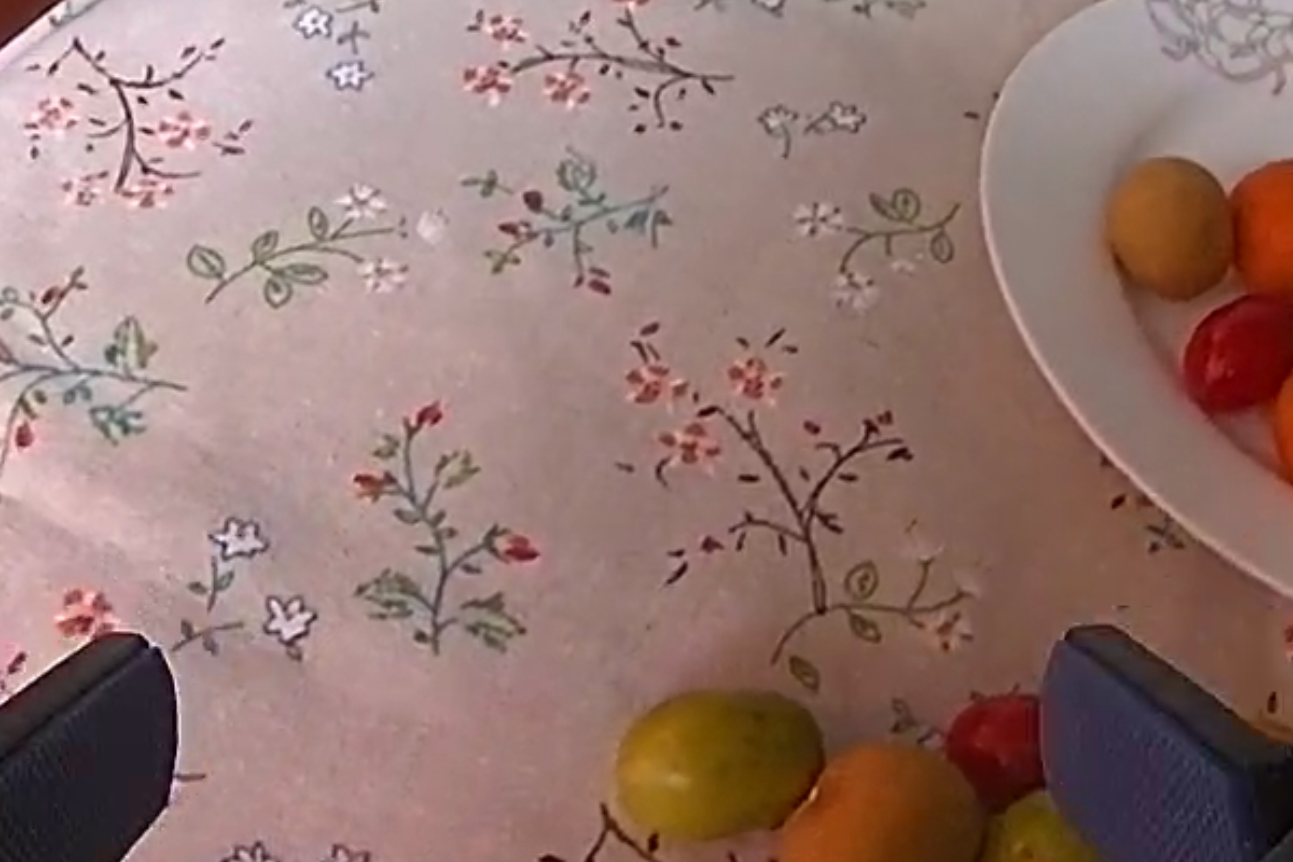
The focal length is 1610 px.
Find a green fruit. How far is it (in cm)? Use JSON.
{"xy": [714, 768], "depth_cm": 22.7}
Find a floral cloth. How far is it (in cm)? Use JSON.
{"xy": [451, 300], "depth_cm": 31.6}
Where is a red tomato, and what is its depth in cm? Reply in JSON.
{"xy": [1253, 339], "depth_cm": 29.2}
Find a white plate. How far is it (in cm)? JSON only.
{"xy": [1205, 67], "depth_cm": 36.9}
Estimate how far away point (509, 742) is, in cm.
24.8
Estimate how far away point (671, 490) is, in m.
0.29
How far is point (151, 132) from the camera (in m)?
0.34
